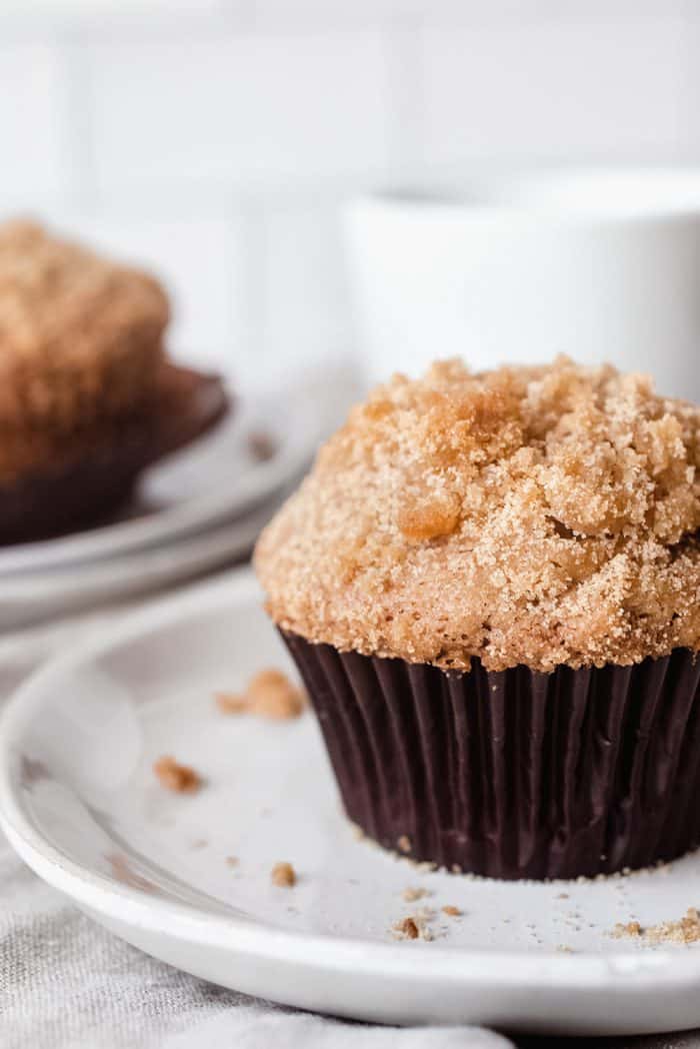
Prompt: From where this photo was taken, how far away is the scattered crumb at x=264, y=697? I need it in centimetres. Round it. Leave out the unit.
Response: 32

